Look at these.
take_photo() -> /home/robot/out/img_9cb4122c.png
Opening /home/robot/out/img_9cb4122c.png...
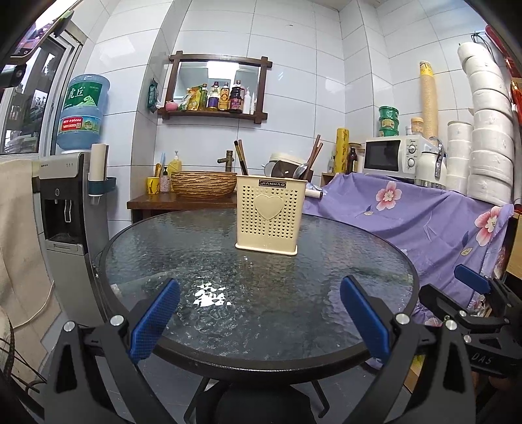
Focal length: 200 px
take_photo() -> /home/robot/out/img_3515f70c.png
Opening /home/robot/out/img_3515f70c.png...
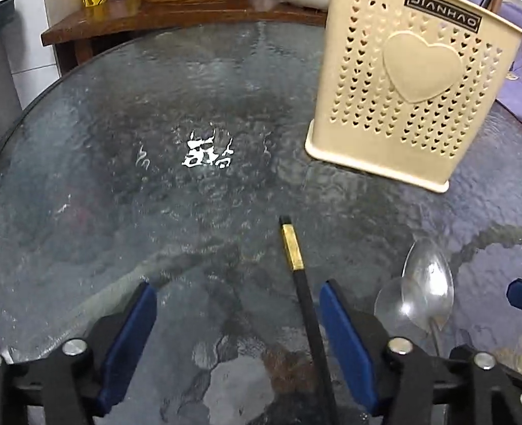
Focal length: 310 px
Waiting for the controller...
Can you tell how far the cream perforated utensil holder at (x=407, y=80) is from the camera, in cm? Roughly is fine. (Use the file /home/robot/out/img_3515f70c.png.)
18
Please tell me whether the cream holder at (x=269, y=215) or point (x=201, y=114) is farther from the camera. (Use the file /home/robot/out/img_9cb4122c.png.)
point (x=201, y=114)
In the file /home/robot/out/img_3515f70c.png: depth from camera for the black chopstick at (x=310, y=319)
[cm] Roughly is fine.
16
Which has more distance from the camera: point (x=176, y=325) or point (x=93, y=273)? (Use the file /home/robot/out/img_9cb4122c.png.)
point (x=93, y=273)
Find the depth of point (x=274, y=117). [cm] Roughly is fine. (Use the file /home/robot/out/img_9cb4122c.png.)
137
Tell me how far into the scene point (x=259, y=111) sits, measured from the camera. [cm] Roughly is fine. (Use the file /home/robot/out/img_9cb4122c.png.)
130
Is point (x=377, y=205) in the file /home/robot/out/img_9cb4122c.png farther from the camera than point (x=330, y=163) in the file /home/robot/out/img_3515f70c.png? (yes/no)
Yes.
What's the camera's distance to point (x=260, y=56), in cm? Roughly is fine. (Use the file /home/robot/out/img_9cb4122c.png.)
120
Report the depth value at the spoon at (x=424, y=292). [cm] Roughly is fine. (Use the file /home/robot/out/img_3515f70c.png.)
16
